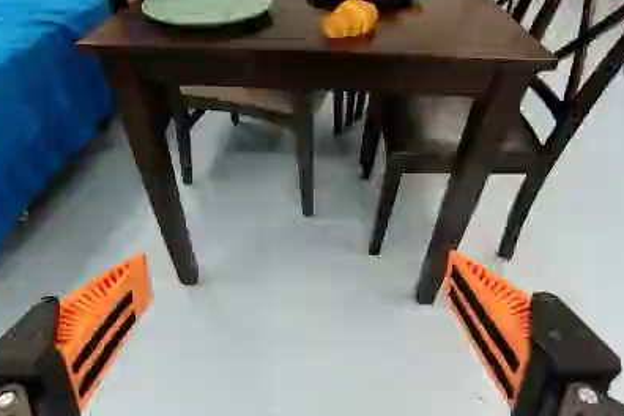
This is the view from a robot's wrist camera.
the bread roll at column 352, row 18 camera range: 0.655m.
